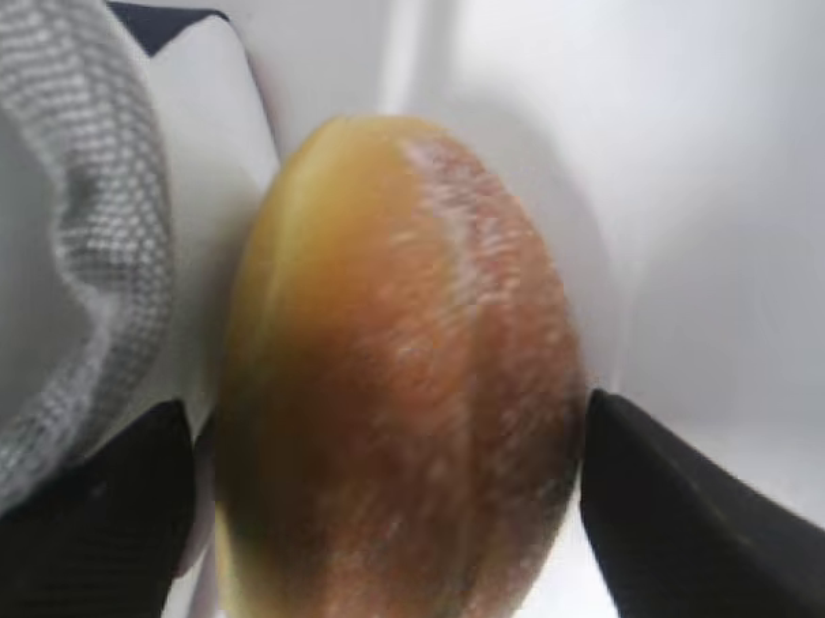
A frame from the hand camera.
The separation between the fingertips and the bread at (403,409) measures 27 millimeters.
